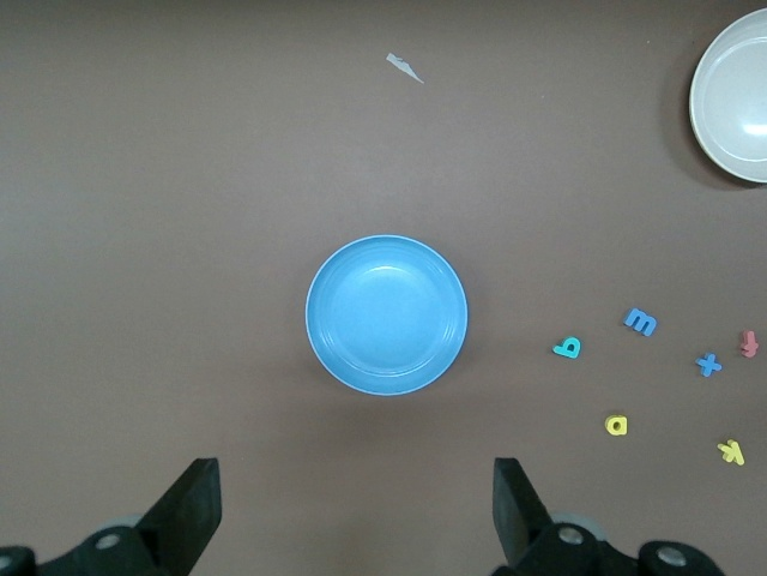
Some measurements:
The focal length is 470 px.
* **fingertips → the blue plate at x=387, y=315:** 42.4 centimeters.
